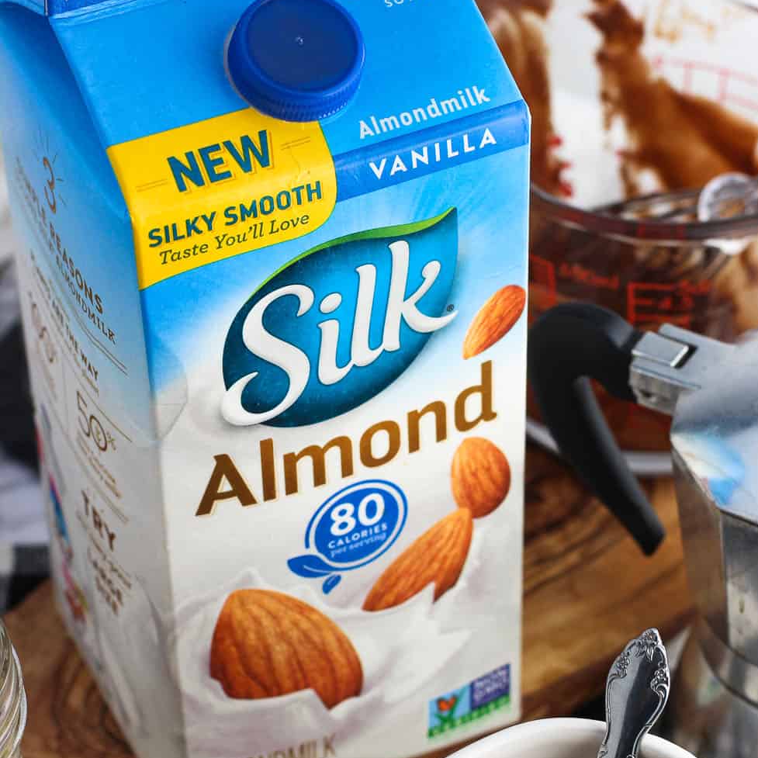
- please estimate depth for the ornate silver spoon @ 621,741
- Somewhere near 60cm.
- Distance of the black handle @ 579,408 from the lens?
- 75cm, roughly.
- What depth does the camera see the blue cap @ 295,55 at?
- The blue cap @ 295,55 sits about 62cm away.
- How far is the 80 calories badge @ 351,531 from where the picture was taken?
- 68cm or so.
- Given the point at 742,119 and the point at 638,385, return the one farther from the camera.
- The point at 742,119 is farther.
